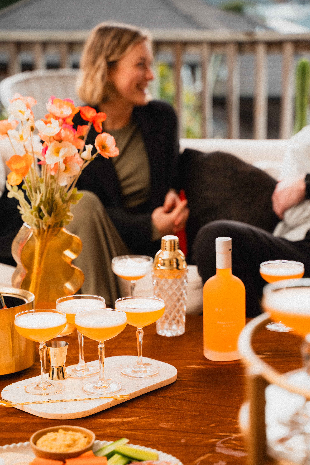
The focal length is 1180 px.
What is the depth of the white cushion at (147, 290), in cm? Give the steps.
Edges: (121, 294), (202, 279)
Real size: about 22.4 cm
Apparent size = sqrt((202 - 121)^2 + (294 - 279)^2) = 82 px
Distance from the camera = focal length * real size / apparent size = 1180 * 22.4 / 82 = 322.3 cm
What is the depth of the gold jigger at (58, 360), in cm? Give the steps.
Edges: (57, 340), (57, 380)
Real size: about 7.7 cm
Apparent size = 380 - 340 = 40 px
Distance from the camera = focal length * real size / apparent size = 1180 * 7.7 / 40 = 227.2 cm
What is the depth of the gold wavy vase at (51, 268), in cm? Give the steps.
Edges: (24, 223), (50, 306)
Real size: about 18.9 cm
Apparent size = sqrt((50 - 24)^2 + (306 - 223)^2) = 87 px
Distance from the camera = focal length * real size / apparent size = 1180 * 18.9 / 87 = 256.3 cm
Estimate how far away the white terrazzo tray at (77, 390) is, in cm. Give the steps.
Edges: (16, 408), (175, 367)
Real size: about 31.3 cm
Apparent size = sqrt((175 - 16)^2 + (408 - 367)^2) = 164 px
Distance from the camera = focal length * real size / apparent size = 1180 * 31.3 / 164 = 225.2 cm
